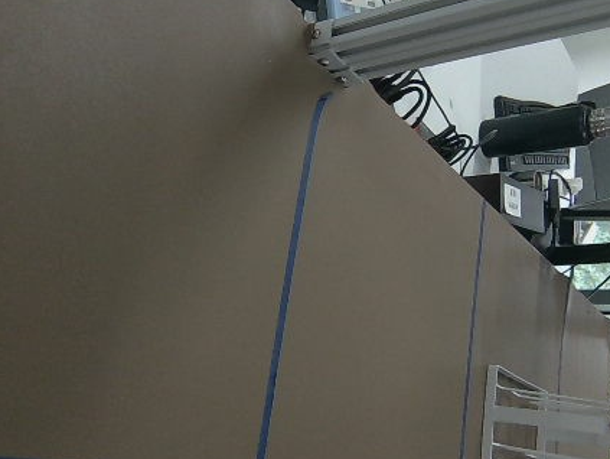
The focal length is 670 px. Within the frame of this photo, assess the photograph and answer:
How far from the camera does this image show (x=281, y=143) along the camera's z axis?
22.77 inches

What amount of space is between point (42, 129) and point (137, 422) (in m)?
0.195

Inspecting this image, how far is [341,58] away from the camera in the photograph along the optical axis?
61.0 cm

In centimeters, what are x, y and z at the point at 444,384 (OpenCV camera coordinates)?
(17.0, 18.8, 80.8)

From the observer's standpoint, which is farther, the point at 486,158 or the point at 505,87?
the point at 505,87

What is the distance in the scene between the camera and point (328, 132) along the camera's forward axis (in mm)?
636

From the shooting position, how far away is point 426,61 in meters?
0.591

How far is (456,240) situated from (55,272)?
0.574 meters

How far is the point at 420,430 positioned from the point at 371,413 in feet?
0.361

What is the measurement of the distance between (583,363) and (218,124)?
1068 millimetres

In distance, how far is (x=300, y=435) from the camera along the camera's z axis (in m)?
0.576

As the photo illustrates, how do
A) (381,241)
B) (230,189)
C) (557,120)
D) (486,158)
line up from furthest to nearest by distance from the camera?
(486,158) → (557,120) → (381,241) → (230,189)

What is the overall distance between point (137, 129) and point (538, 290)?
850 mm

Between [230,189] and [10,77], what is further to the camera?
[230,189]

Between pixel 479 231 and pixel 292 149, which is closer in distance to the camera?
pixel 292 149

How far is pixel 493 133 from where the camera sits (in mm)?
1077

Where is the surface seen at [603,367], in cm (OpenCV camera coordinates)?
(64.9, 30.0, 144.2)

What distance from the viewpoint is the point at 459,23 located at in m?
0.537

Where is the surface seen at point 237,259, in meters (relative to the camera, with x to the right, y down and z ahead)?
(-0.053, 0.023, 0.525)

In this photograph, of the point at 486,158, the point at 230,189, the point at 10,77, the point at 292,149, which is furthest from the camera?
the point at 486,158

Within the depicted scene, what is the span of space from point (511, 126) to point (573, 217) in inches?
7.59

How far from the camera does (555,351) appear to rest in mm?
1173

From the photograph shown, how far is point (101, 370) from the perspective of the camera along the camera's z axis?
41.9 centimetres
